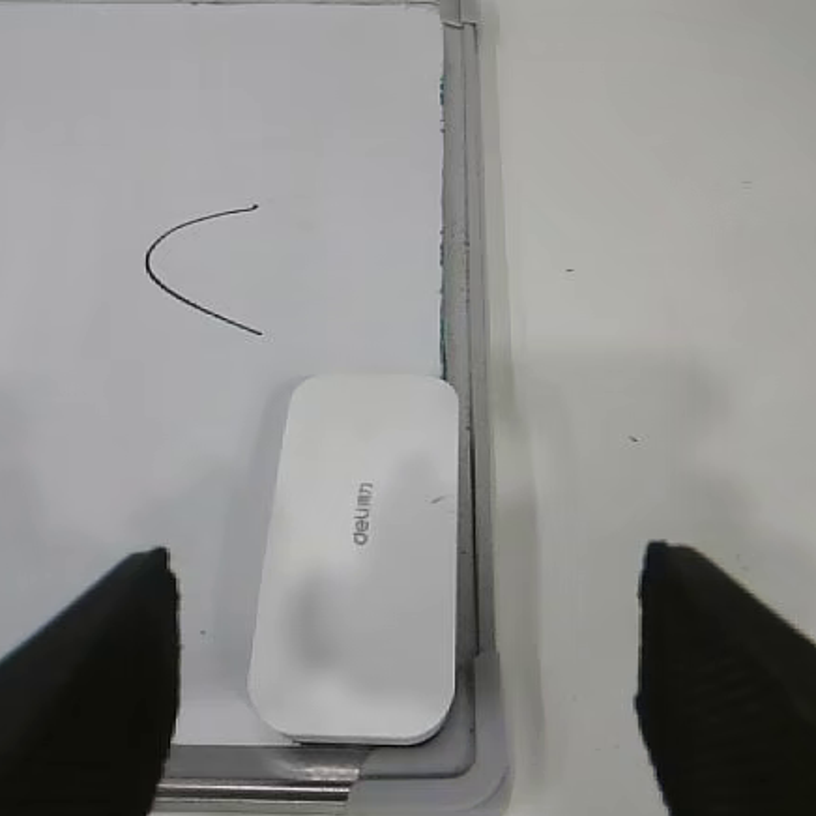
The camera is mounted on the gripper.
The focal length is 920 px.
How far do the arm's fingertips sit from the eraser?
About 0.173 m from the eraser.
